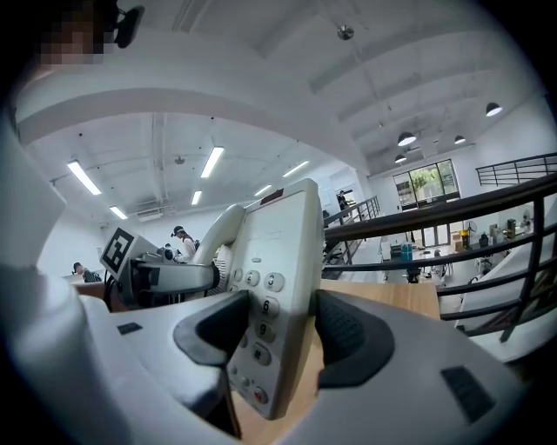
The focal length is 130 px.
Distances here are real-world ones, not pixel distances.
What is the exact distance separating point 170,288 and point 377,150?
6677 mm

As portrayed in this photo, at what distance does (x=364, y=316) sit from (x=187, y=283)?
14.2cm

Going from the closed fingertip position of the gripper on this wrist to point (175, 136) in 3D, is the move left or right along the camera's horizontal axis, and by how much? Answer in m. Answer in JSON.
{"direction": "left", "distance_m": 2.205}

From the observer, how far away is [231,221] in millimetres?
137

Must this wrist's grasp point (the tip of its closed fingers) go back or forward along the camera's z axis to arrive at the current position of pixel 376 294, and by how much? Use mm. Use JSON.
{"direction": "forward", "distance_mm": 310}

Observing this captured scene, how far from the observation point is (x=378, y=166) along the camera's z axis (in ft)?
15.623

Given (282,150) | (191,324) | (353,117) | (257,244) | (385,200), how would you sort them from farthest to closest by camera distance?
(385,200)
(282,150)
(353,117)
(257,244)
(191,324)

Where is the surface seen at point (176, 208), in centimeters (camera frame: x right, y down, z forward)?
(-410.6, -67.2, 433.7)

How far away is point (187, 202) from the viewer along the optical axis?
460.3cm

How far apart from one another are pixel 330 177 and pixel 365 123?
2321mm

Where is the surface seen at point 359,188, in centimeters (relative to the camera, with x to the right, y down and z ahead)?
(276.5, -131.7, 416.6)

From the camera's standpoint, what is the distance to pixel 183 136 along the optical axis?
211.4 centimetres

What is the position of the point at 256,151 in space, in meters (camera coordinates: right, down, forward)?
(-0.740, -2.219, 3.613)

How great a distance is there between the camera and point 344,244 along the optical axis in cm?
201.6

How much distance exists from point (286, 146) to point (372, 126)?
2.840 metres

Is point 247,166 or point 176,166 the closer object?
point 176,166

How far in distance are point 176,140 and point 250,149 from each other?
77.18 inches

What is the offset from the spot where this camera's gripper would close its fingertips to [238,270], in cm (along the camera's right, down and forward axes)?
(-3.2, -1.1, 0.9)

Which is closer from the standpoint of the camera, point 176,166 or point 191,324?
point 191,324

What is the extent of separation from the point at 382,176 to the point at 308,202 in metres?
7.023

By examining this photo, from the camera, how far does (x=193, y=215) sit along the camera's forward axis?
478.4 centimetres

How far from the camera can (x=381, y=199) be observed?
5.062 m

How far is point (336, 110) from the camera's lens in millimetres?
2481

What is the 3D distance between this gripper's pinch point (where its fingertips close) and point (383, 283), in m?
0.602

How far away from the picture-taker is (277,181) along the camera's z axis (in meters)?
5.574

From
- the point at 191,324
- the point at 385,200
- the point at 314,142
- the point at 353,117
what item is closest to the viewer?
the point at 191,324

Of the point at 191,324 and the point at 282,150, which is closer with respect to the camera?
the point at 191,324
